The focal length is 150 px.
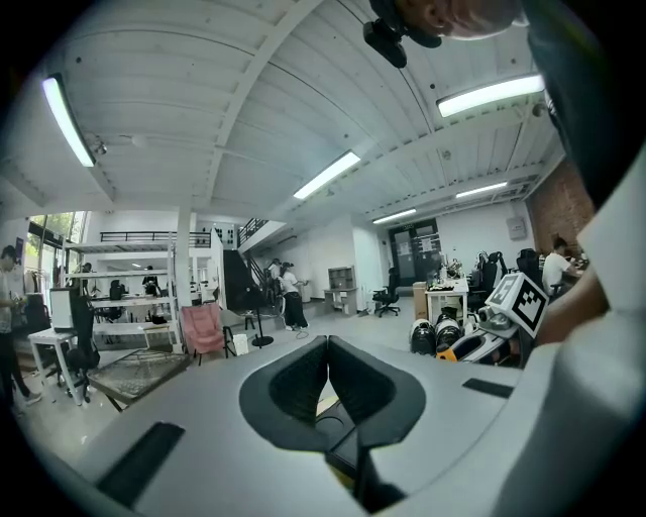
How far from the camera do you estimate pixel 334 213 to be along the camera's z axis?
14.020 ft

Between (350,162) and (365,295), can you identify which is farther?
(365,295)

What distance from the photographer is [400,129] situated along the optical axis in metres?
1.497

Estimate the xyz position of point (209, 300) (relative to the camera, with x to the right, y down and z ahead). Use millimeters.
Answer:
(-4361, 1479, 4840)

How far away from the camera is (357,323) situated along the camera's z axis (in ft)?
10.662

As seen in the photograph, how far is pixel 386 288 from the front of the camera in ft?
13.073

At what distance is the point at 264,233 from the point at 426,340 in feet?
16.505

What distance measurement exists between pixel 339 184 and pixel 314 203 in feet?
2.701

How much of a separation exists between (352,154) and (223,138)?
1.437 meters

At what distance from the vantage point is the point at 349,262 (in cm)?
413.8

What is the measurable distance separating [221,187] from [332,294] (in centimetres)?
379.4

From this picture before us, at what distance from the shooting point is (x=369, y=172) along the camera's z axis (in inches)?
93.52

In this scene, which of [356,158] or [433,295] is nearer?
[356,158]

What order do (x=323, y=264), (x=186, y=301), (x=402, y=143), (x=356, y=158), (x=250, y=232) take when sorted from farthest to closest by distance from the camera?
(x=250, y=232)
(x=323, y=264)
(x=186, y=301)
(x=402, y=143)
(x=356, y=158)

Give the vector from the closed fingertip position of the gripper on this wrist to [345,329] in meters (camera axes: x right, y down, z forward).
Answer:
(0.402, 1.369, 2.883)

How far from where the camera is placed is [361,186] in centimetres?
294.8

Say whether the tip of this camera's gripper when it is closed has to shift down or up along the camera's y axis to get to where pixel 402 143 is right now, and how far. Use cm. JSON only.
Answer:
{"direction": "up", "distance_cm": 174.6}

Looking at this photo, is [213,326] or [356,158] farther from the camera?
[213,326]

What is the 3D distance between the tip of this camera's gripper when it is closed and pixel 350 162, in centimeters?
199.7

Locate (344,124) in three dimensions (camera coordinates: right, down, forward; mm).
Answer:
(223, -1622, 1455)

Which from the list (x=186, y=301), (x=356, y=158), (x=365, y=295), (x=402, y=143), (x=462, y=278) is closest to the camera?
(x=356, y=158)

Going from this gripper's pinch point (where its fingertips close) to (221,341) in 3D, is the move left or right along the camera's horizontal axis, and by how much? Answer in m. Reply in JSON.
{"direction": "left", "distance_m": 1.625}

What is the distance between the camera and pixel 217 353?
2.028m

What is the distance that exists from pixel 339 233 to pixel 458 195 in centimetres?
315.9

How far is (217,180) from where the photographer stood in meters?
2.075

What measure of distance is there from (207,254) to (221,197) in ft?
19.535

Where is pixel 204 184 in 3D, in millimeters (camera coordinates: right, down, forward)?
(-2091, -1325, 2065)
